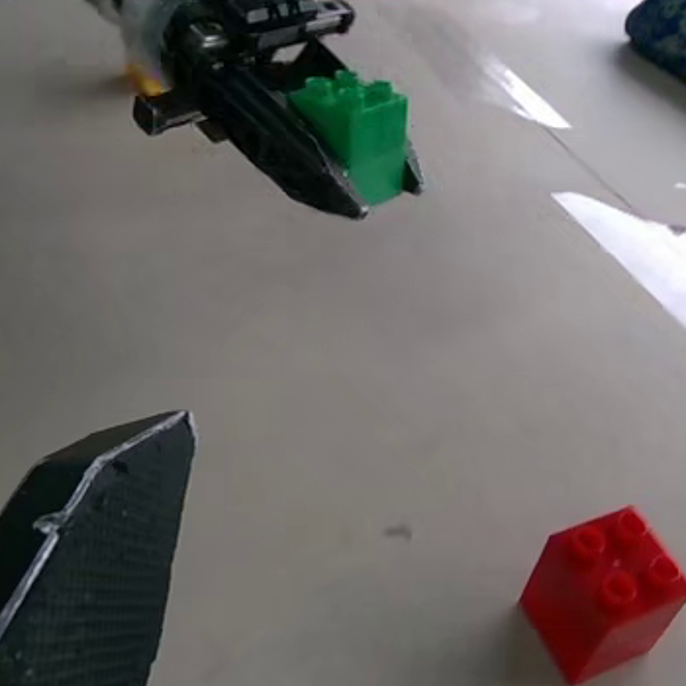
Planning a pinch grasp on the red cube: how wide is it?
1.8 inches

